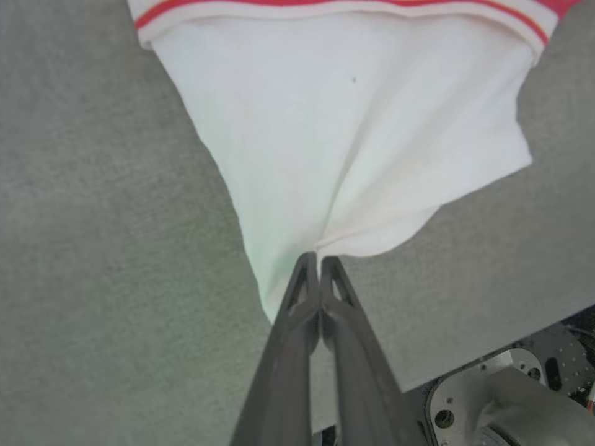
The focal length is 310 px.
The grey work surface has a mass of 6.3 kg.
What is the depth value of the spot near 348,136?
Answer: approximately 125 millimetres
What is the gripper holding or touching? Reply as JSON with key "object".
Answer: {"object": "white fabric"}
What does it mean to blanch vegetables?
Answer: Boil briefly, then chill quickly
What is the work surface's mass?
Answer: The work surface has a mass of 6.3 kg.
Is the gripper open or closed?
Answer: Closed, or nearly so
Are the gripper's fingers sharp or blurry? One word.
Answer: Blurry
